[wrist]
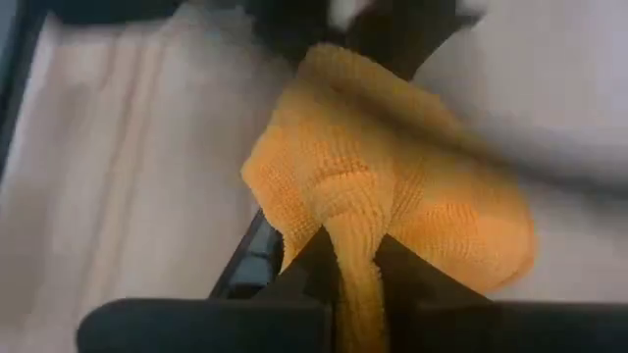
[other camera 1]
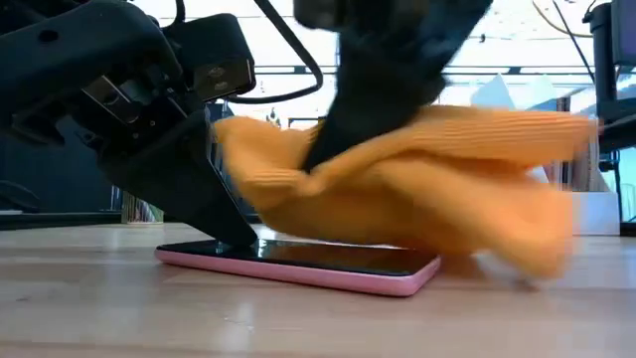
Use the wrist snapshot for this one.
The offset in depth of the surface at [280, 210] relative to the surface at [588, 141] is -5.3 centimeters.
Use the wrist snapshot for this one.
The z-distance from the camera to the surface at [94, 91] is 18.4 centimeters.
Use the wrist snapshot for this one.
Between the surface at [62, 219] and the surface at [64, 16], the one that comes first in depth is the surface at [62, 219].
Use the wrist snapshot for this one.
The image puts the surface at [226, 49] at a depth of 18.8 centimeters.
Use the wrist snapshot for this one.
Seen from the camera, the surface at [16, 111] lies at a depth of 18.2 centimeters.
